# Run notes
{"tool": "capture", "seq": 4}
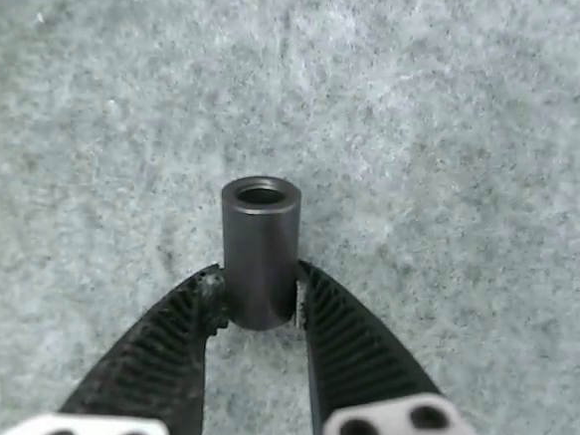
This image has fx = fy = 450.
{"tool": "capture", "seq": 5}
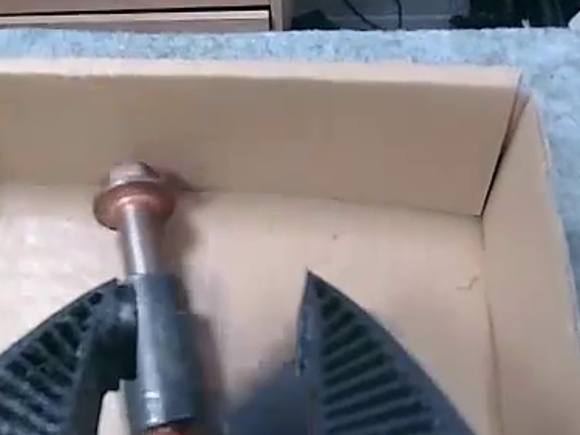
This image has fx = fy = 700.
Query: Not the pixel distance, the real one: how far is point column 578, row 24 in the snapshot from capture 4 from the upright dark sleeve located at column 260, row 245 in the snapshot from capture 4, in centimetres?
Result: 13
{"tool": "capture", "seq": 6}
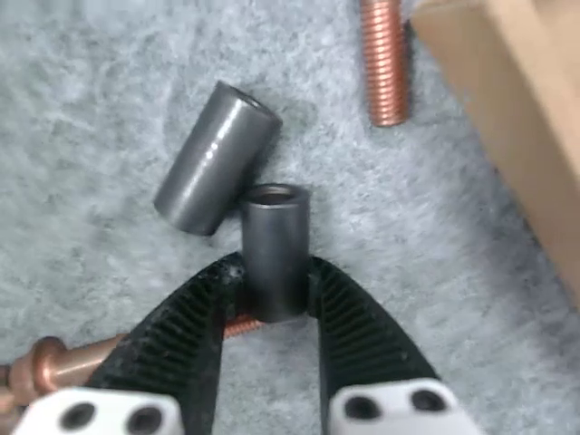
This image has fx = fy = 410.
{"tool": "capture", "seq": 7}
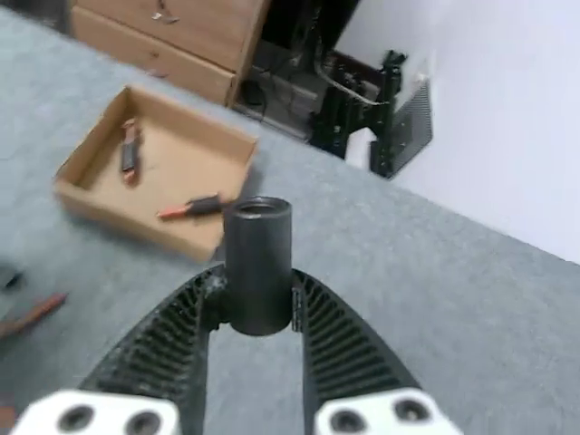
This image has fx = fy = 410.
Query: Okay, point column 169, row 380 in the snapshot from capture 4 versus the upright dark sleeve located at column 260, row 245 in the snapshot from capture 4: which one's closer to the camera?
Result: point column 169, row 380 in the snapshot from capture 4
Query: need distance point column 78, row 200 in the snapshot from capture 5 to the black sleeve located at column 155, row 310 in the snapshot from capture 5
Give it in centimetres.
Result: 5
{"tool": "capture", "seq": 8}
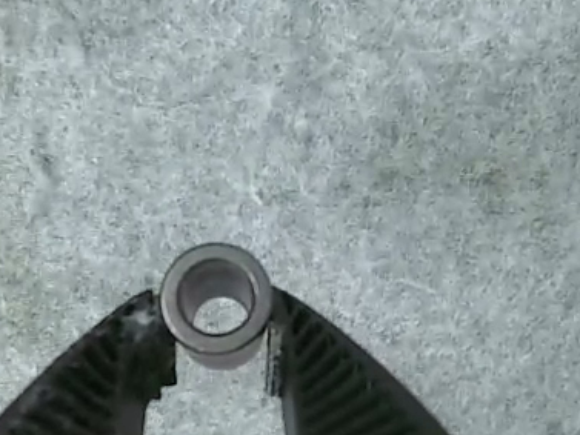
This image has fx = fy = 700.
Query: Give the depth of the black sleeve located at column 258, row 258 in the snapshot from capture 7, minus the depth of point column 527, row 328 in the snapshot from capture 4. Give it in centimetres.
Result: -4
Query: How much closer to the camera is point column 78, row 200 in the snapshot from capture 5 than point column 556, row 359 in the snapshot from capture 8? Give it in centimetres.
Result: 5
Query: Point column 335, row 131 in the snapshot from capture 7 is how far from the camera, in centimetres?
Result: 131
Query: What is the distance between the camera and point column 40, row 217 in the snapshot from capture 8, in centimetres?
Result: 19
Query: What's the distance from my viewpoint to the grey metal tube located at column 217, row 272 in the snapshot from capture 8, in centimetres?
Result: 12
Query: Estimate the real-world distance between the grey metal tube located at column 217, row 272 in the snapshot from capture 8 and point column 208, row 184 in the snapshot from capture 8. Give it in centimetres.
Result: 8
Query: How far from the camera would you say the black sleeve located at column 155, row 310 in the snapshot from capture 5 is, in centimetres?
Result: 15
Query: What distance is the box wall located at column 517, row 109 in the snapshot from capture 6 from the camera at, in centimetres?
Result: 7
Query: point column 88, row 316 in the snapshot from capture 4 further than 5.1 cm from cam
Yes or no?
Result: yes
